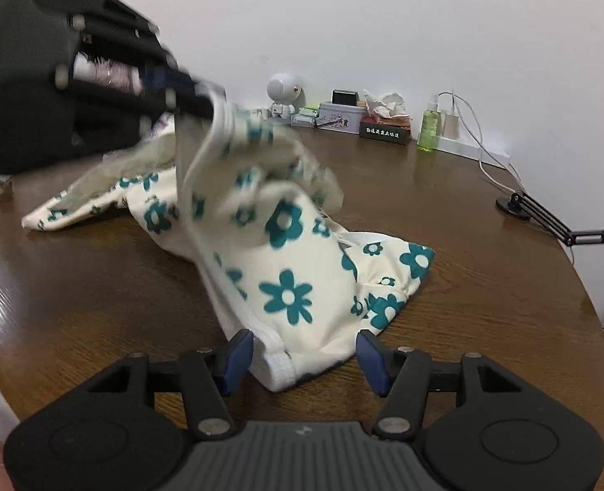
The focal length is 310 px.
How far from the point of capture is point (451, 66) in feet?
1.767

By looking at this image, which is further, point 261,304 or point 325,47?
point 325,47

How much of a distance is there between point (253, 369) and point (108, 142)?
130mm

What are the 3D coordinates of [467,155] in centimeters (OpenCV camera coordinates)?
(35.5, -19.9, 57.9)

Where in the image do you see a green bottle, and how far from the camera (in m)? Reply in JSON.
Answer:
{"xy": [429, 128], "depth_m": 0.565}

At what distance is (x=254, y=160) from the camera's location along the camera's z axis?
6.76 inches

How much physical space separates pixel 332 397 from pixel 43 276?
265 mm

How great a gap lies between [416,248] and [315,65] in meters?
0.636

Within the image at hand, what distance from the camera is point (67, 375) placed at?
13.4cm

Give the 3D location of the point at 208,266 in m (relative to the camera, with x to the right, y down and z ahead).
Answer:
(-0.049, 0.011, 0.158)

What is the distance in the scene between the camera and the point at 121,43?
0.127 metres

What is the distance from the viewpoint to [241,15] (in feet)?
2.147

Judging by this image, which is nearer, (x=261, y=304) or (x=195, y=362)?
(x=195, y=362)

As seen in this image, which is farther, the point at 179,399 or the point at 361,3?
the point at 361,3

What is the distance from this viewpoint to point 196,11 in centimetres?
68.5

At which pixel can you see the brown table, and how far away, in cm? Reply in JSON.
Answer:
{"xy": [98, 295], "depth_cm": 19.5}

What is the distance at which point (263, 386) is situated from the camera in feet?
0.481

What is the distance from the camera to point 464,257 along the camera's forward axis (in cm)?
25.7

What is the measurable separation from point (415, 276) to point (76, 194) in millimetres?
360
